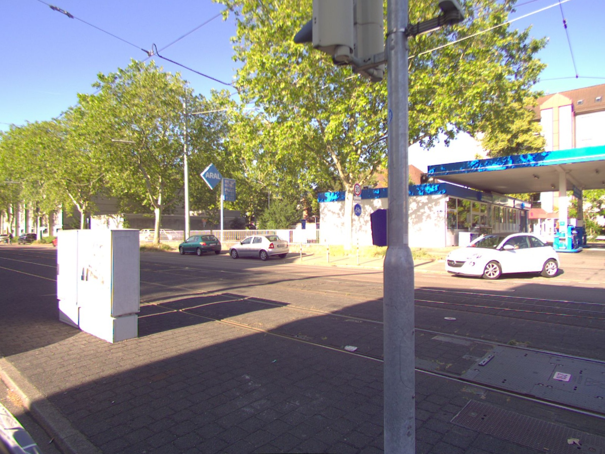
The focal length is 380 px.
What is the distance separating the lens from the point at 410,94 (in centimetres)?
190

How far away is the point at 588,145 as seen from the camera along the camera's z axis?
1813 centimetres

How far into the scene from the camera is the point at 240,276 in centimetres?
1170

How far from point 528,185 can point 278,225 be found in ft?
64.7

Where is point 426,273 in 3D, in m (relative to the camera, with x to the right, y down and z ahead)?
(4.81, 1.75, 14.71)

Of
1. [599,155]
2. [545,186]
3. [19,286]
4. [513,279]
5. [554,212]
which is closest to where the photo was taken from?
[19,286]

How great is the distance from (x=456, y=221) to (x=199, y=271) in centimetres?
1818

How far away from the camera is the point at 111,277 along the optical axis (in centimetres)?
459

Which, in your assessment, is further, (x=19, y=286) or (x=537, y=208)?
(x=537, y=208)

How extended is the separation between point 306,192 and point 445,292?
6308cm

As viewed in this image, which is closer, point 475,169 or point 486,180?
point 475,169

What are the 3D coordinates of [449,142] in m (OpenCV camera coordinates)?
(8.06, -4.51, 20.72)

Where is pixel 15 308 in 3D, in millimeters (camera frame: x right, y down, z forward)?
(-5324, 1467, 6922)

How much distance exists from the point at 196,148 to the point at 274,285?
26.3 m

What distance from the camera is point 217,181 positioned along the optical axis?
31062 millimetres

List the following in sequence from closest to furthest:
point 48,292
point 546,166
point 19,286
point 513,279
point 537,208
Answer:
point 48,292 → point 19,286 → point 513,279 → point 546,166 → point 537,208

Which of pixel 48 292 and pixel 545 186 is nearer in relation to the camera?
pixel 48 292

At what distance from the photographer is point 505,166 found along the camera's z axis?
67.4 ft

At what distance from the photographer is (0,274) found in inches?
521

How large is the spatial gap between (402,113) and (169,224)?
50.8m

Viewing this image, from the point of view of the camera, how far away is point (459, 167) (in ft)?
72.5

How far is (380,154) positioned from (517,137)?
124 feet

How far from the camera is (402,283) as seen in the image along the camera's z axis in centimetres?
1011
